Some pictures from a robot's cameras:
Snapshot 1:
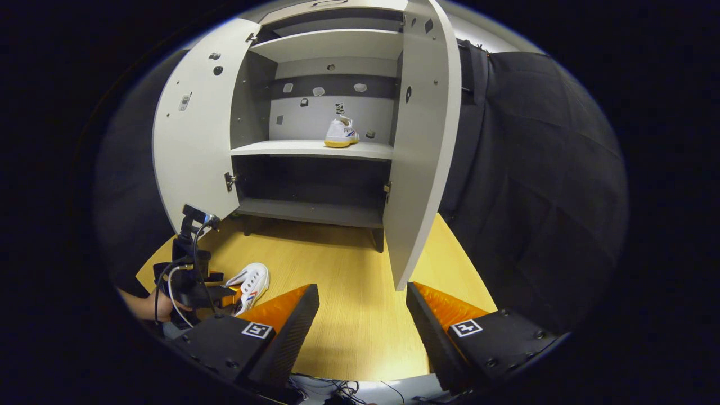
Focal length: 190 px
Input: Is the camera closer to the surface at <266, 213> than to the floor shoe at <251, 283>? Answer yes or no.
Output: no
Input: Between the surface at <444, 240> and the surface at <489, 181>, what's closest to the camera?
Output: the surface at <444, 240>
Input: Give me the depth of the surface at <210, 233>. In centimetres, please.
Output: about 50.7cm
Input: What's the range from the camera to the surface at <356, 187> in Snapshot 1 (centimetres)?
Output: about 72.8cm
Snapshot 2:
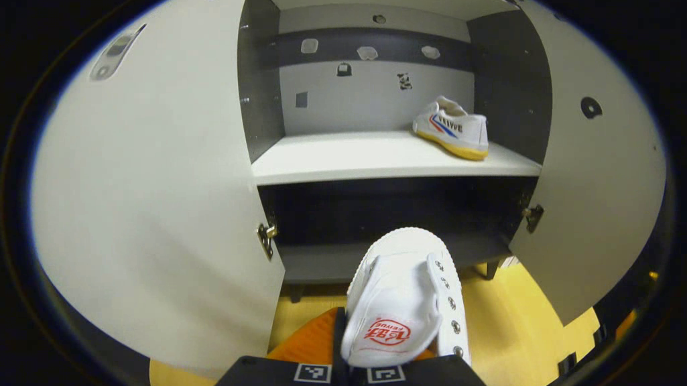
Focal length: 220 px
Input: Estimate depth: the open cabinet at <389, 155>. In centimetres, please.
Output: about 30.6cm
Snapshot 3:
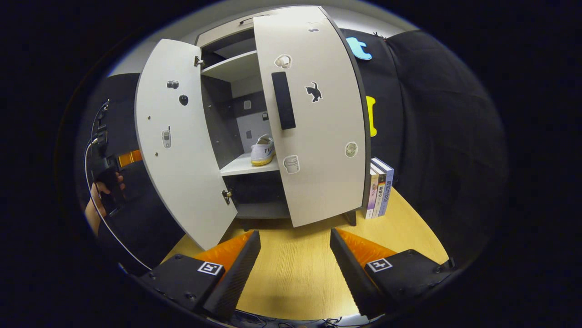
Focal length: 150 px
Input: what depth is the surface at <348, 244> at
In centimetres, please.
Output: about 10.2cm
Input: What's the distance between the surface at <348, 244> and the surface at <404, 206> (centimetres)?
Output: about 68.5cm
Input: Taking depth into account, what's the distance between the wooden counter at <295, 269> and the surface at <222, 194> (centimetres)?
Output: about 38.0cm
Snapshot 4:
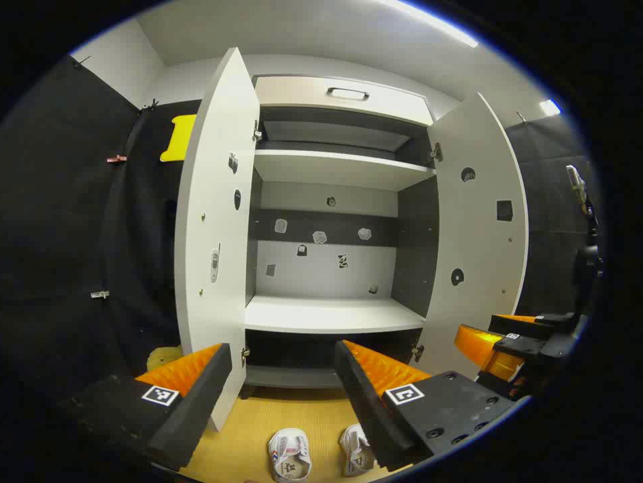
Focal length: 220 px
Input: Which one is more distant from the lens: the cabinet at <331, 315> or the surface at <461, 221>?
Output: the cabinet at <331, 315>
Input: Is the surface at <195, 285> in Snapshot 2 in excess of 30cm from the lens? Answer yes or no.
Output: no
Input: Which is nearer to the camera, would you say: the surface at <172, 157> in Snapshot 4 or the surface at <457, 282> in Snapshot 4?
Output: the surface at <457, 282> in Snapshot 4
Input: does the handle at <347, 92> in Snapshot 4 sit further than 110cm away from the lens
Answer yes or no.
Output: no
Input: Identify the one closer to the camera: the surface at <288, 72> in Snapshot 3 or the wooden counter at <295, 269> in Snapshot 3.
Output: the surface at <288, 72> in Snapshot 3
